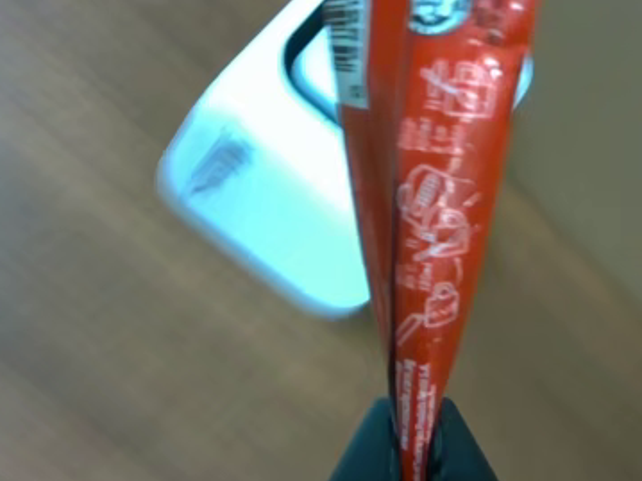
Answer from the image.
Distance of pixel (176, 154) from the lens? 206 millimeters
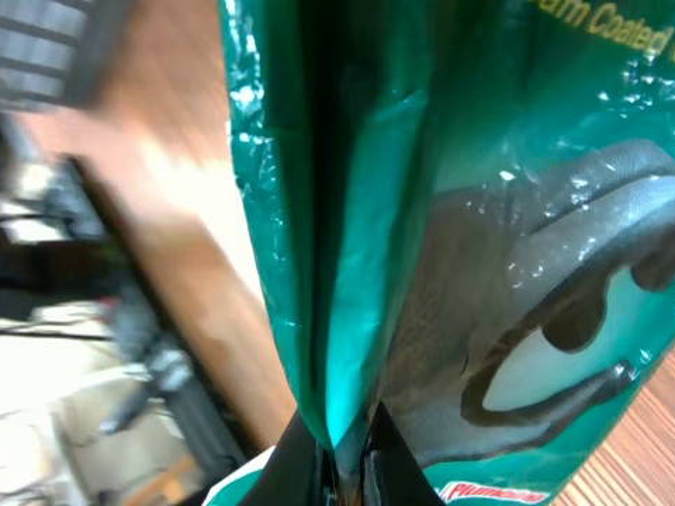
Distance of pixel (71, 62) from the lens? 451 millimeters
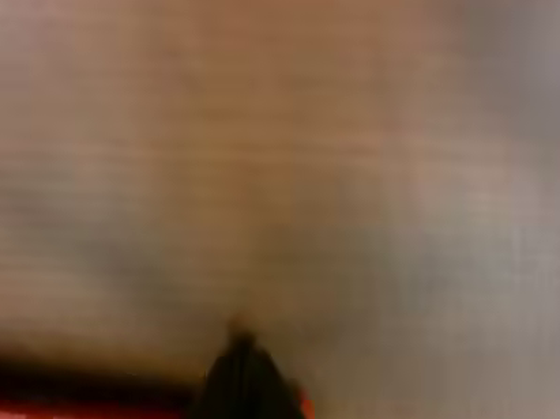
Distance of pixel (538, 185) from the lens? 78 millimeters
